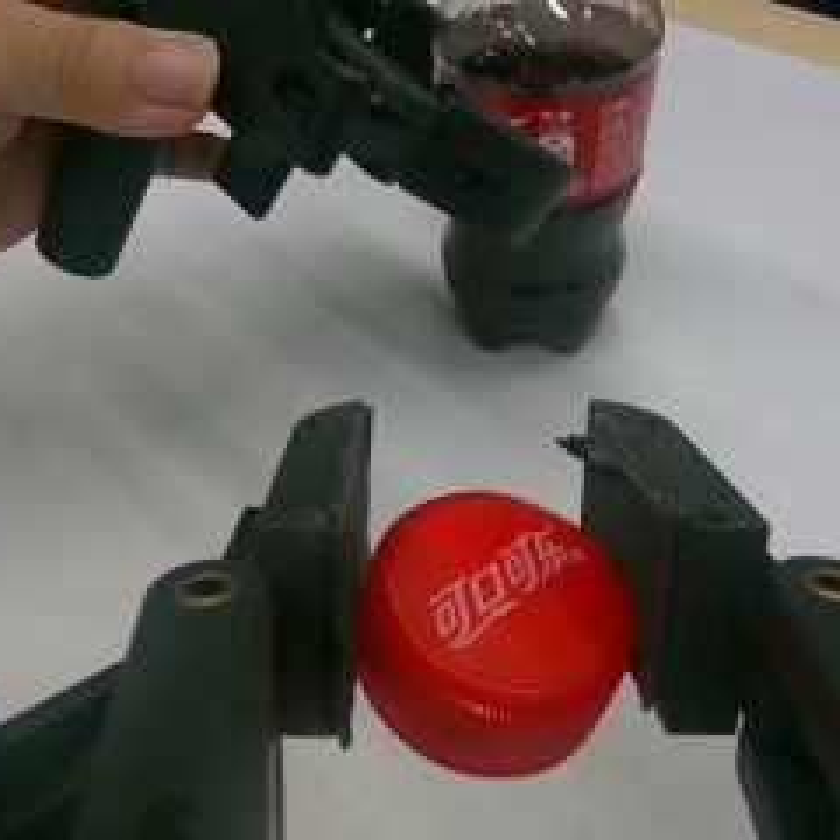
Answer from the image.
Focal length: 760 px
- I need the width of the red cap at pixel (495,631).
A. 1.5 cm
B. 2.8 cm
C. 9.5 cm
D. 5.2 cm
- B.
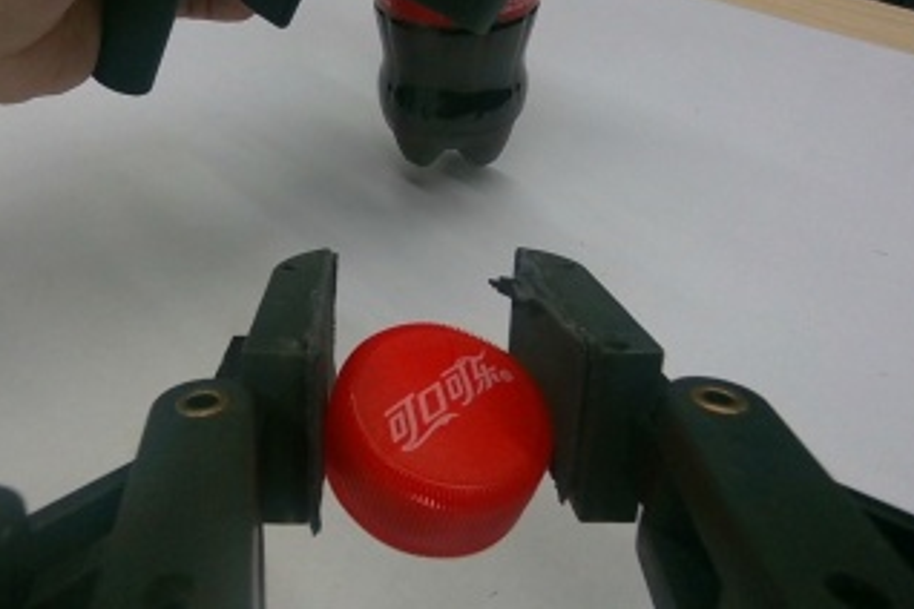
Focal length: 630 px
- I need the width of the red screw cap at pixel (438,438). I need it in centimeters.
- 2.8 cm
